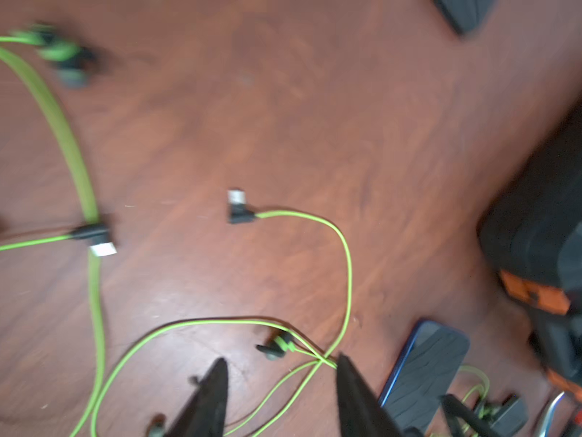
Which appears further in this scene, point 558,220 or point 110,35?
point 558,220

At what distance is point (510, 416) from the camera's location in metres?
0.380

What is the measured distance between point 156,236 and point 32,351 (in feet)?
0.331

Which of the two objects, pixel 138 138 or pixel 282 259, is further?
pixel 282 259

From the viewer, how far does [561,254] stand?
7.83 inches

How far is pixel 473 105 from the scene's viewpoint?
0.231m

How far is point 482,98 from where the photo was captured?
0.233m

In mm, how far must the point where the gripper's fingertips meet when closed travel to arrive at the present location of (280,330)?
120

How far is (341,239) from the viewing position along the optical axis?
0.211 metres

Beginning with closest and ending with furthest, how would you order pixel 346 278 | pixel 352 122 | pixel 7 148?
pixel 7 148 < pixel 352 122 < pixel 346 278

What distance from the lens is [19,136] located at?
0.126m

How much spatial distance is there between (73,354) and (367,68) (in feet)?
0.914

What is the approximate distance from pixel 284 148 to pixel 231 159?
0.039m

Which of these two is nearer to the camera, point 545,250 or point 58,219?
point 58,219

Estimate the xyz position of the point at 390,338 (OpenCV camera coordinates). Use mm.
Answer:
(105, 119, 258)

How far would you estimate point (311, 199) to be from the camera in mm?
193

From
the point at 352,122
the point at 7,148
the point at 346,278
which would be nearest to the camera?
the point at 7,148

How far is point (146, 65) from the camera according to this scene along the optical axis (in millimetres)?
140

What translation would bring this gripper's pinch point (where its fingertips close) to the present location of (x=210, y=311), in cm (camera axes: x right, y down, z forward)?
(-5.9, 1.3, 8.9)

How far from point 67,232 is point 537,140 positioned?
428 millimetres

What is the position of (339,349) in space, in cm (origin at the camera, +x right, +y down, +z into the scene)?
(4.7, 11.9, 23.6)

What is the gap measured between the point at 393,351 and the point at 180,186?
0.858ft

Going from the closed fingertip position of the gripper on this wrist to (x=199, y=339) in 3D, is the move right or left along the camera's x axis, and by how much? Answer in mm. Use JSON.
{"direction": "left", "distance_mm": 68}

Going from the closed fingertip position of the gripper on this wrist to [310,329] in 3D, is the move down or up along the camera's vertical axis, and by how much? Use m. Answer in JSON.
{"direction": "down", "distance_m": 0.041}

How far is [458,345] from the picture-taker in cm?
28.6

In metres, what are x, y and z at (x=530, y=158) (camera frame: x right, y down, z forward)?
(0.260, -0.061, 0.274)

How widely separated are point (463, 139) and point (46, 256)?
0.334 m
